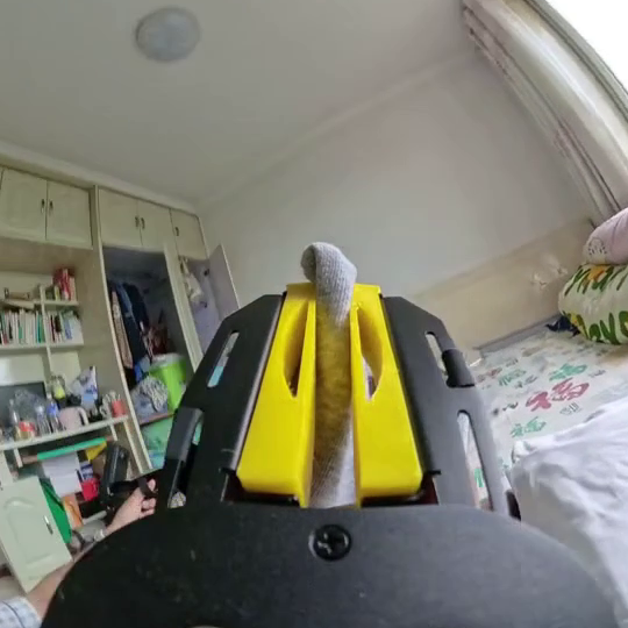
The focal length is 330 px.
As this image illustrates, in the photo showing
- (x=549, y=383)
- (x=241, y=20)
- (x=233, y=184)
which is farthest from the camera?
(x=233, y=184)

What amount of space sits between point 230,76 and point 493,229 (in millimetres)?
2500

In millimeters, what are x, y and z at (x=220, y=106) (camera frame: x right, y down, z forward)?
(-833, -1752, 2415)

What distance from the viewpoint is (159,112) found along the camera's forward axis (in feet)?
7.302

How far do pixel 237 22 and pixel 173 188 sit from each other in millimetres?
1953

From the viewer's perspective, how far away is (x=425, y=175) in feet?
8.732

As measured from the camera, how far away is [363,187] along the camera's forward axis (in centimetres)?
289.2

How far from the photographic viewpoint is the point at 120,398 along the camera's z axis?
2294 mm

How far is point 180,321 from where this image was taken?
2850 millimetres

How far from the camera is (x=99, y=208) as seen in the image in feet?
8.354

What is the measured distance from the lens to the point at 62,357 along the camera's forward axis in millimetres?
2423

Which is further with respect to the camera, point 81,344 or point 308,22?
point 81,344

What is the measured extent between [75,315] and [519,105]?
14.748ft

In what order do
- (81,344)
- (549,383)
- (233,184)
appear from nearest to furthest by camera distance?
(549,383) → (81,344) → (233,184)

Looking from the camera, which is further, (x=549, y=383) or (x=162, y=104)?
(x=162, y=104)

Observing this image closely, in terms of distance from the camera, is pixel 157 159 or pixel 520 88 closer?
pixel 520 88

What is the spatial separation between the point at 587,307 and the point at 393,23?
254.4cm

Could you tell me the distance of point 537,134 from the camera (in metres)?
2.223

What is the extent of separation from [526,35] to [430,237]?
71.06 inches

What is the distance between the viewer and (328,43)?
2.074 m

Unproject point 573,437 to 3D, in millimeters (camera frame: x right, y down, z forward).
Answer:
(391, 198, 386)

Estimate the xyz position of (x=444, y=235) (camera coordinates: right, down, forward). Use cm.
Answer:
(111.4, -66.2, 260.6)

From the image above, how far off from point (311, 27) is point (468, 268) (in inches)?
90.29
